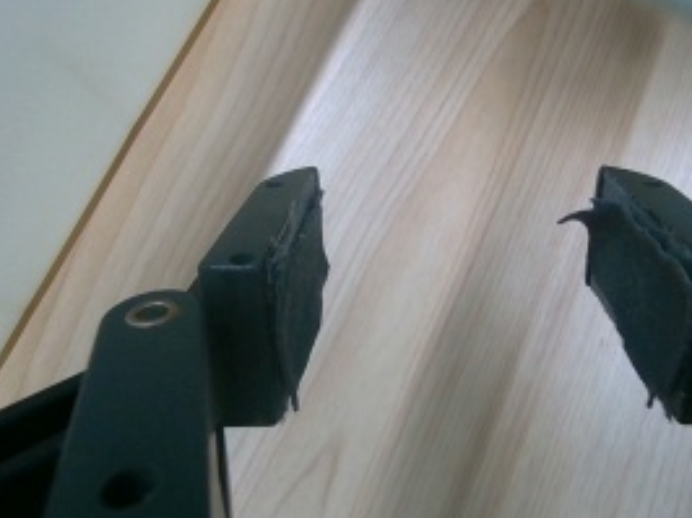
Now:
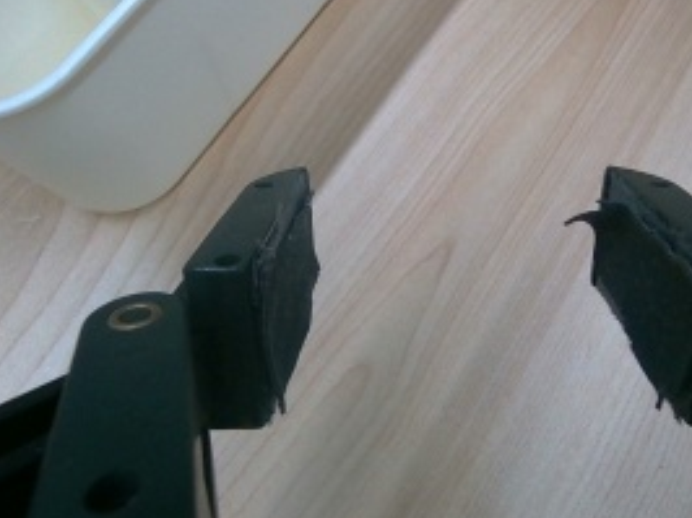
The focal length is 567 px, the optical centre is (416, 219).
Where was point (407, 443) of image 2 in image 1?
out of view
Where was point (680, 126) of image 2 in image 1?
hidden
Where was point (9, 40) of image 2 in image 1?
out of view
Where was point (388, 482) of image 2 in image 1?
out of view
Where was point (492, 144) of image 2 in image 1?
[382, 283]
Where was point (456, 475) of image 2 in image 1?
out of view
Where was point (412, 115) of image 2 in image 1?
hidden
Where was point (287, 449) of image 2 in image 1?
out of view
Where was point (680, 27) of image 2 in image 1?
[617, 58]
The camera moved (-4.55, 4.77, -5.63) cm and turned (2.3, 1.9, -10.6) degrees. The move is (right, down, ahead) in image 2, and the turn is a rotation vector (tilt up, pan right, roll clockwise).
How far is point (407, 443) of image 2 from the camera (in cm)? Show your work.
Same point in image 1: out of view, so can't triangulate
Depth by eye ~ 17.0 cm
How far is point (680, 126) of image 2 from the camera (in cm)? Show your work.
Same point in image 1: hidden, so can't triangulate
Depth by eye ~ 21.2 cm
